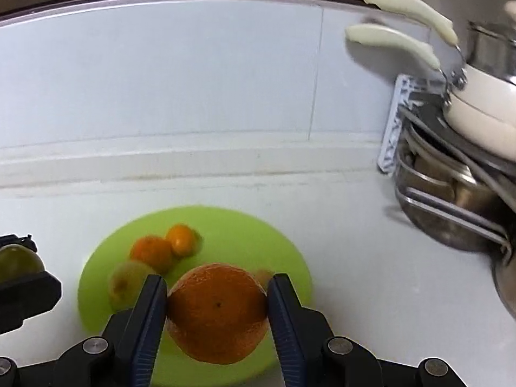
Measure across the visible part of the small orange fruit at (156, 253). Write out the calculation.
True size ≈ 4.2 cm
Edge pixels: (135, 242), (173, 262)
Size in pixels = √((173 - 135)² + (262 - 242)²) = 43 px
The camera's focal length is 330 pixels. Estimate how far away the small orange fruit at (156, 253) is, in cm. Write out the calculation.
Depth = focal length · true size / size in pixels = 330 · 4.2 / 43 = 32.2 cm
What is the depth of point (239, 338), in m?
0.111
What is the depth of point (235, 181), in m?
0.477
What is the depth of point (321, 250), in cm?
36.0
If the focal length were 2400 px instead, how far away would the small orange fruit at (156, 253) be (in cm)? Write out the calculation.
Depth = focal length · true size / size in pixels = 2400 · 4.2 / 43 = 234.4 cm
